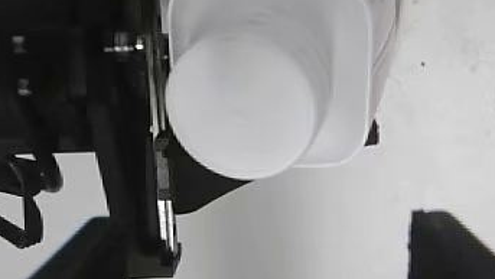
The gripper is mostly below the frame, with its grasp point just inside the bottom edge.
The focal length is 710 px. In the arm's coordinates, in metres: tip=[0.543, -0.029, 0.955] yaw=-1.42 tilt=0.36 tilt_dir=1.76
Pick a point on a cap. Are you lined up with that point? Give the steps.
Cap: at (240, 104)
Spot straight below the gripper: (365, 98)
Gap right in the image: about -0.024 m
Gap up in the image: about 0.007 m
Image right, in the arm's axes = (cos(yaw), sin(yaw)) = (cos(-1.42), sin(-1.42)) = (0.150, -0.989)
Image up, in the arm's axes = (-sin(yaw), cos(yaw)) = (0.989, 0.150)
Move = gap right * image right + gap up * image up = -0.024 * (0.150, -0.989) + 0.007 * (0.989, 0.150) = (0.003, 0.025) m
Goal = tip + move = (0.543, -0.029) + (0.003, 0.025) = (0.546, -0.004) m
Length of the move = sqrt(0.003^2 + 0.025^2) = 0.025 m
Lined up (within 0.02 m)? 0.025 >= 0.02, so no
